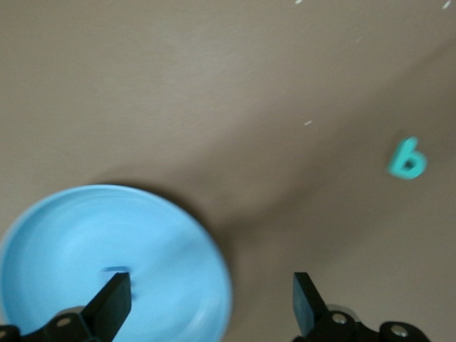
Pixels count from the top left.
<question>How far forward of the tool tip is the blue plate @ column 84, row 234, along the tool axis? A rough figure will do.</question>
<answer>Around 8 cm to go.</answer>
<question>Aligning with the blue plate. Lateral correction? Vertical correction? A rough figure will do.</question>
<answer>You'd go 12 cm to the left and 0 cm up.</answer>
